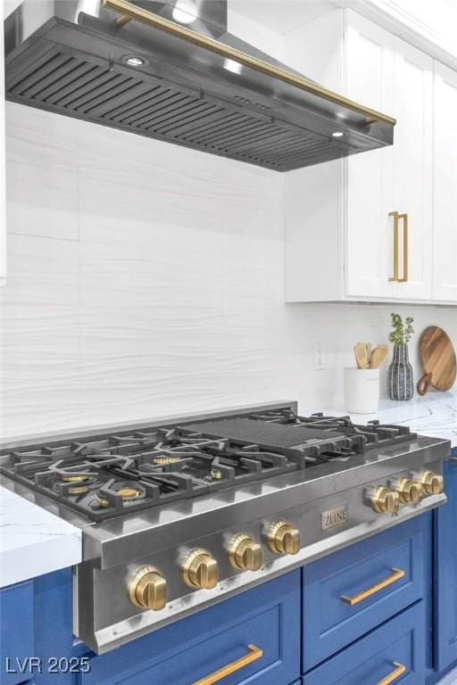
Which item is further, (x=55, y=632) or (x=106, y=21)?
(x=106, y=21)

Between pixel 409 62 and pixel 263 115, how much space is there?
99 cm

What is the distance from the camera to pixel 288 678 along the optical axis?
4.10ft

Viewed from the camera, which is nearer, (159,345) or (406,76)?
(159,345)

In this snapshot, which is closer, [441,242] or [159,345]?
[159,345]

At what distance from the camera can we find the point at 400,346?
102 inches

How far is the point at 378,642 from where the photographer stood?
150 centimetres

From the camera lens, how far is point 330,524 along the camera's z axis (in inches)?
51.6

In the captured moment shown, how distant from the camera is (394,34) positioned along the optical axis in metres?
2.19

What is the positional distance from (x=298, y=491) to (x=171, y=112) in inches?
41.7

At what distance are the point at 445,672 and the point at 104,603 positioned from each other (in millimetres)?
1438

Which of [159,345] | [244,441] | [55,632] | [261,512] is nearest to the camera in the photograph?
[55,632]

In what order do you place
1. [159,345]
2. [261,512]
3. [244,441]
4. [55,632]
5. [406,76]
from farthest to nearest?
[406,76], [159,345], [244,441], [261,512], [55,632]

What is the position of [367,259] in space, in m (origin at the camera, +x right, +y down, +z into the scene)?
(0.49, -0.29, 2.13)

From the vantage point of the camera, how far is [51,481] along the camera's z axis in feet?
3.89

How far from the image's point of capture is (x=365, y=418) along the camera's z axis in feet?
7.13

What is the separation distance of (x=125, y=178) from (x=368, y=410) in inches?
47.8

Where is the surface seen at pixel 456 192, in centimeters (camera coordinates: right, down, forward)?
(97, -64, 256)

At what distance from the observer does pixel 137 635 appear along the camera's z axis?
37.9 inches

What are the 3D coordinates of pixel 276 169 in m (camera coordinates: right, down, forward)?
(0.17, -0.63, 2.20)

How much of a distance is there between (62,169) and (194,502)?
102cm

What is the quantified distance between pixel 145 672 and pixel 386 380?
1.92 metres

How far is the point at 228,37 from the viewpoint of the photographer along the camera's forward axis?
1.54 meters
